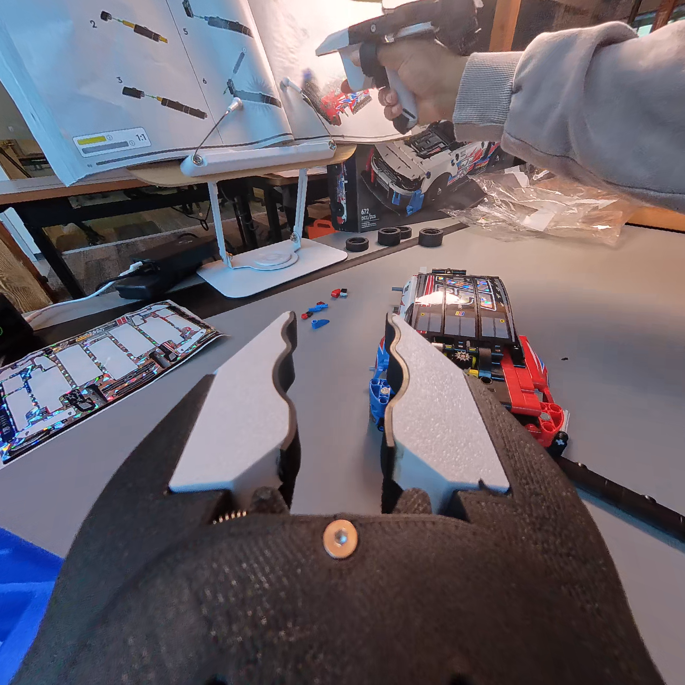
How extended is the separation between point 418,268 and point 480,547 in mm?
440

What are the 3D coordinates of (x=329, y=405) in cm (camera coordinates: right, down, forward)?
(-1.1, 5.3, 24.0)

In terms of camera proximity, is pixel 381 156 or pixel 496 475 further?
pixel 381 156

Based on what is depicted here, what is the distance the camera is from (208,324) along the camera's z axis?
35.5 cm

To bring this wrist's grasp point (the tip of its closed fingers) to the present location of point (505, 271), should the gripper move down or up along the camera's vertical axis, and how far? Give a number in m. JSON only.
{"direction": "up", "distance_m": 0.091}

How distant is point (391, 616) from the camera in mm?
42

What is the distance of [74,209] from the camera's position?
1.258 m

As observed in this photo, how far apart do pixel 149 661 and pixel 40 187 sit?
1834 millimetres

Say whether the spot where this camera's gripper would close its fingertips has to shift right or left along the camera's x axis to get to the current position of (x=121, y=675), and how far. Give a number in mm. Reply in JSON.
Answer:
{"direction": "left", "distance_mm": 28}

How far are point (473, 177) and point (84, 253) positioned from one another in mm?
3630

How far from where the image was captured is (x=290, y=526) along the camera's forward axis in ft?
0.170

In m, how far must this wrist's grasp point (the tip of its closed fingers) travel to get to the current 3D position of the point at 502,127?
0.339

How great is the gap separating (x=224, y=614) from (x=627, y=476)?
0.804 ft

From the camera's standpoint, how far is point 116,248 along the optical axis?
287.1 cm

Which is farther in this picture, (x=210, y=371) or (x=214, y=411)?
(x=210, y=371)

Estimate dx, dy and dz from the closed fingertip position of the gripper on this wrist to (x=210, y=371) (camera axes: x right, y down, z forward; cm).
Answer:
(-12.9, 4.3, 12.9)

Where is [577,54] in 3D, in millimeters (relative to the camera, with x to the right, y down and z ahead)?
(212, -260, 259)

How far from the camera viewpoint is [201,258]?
46.5cm

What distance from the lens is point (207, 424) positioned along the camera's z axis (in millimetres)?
76

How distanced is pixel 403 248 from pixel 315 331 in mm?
290

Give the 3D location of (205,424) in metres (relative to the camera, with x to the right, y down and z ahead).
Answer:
(-0.036, 0.022, 0.076)

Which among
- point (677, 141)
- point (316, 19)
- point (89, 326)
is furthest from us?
point (316, 19)

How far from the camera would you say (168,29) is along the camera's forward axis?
0.302m

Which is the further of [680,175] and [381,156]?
[381,156]

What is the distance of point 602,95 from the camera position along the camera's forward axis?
256mm

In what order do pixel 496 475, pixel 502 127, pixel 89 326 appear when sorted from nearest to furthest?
pixel 496 475, pixel 502 127, pixel 89 326

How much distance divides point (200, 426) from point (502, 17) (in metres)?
4.814
